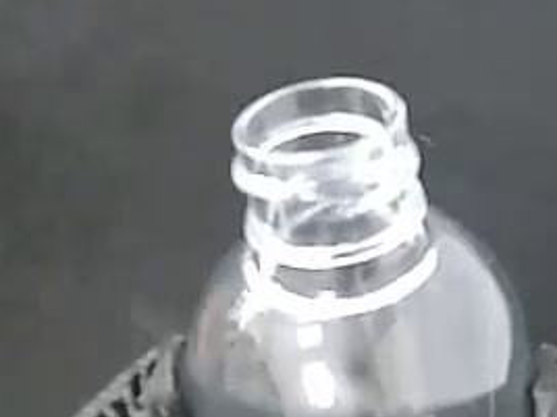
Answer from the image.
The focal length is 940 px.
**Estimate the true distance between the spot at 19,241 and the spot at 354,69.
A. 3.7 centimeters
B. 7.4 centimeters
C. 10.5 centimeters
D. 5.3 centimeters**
C

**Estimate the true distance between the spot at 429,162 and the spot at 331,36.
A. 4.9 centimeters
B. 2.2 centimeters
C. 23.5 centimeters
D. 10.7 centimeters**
A

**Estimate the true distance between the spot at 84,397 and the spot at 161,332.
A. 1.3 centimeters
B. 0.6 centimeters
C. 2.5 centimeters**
C

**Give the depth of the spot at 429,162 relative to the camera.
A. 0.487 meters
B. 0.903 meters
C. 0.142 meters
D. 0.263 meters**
D

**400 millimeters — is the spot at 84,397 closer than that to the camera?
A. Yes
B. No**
A

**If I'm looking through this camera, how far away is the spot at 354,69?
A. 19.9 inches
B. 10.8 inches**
B

